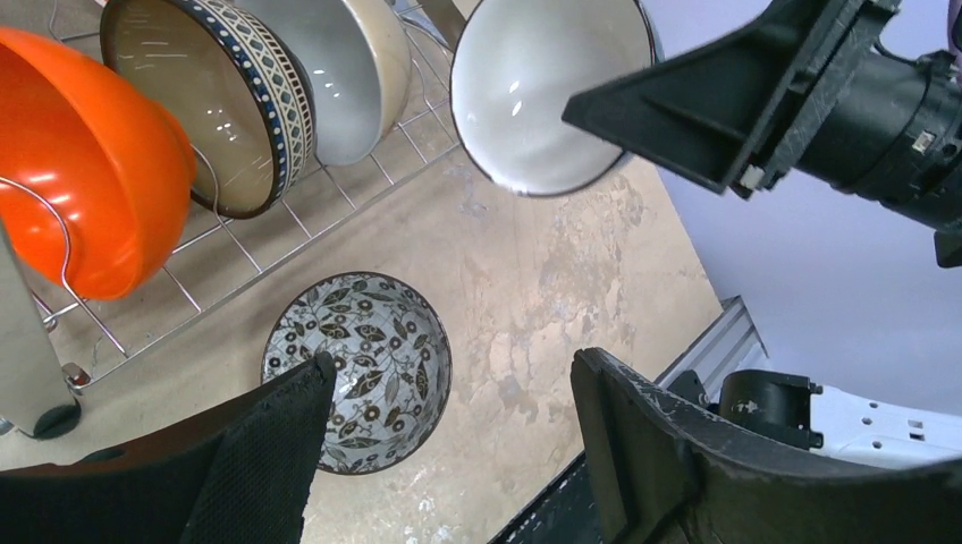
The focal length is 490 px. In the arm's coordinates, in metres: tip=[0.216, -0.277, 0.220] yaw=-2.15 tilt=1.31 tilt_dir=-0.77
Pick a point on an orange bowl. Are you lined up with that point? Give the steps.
Orange bowl: pixel (78, 141)
Spot straight below the gripper: (279, 427)
Gap right in the image ≈ -0.126 m
Gap up in the image ≈ 0.105 m
Image right, in the arm's axes = (cos(yaw), sin(yaw)) = (cos(-2.15), sin(-2.15)) = (-0.547, -0.837)
Image up, in the arm's axes = (-sin(yaw), cos(yaw)) = (0.837, -0.547)
Move = gap right * image right + gap up * image up = -0.126 * (-0.547, -0.837) + 0.105 * (0.837, -0.547) = (0.157, 0.048) m
Target = tip + move = (0.216, -0.277) + (0.157, 0.048) = (0.373, -0.229) m
Distance to move = sqrt(0.157^2 + 0.048^2) = 0.164 m
Lined up (within 0.02 m)? 0.164 >= 0.02, so no
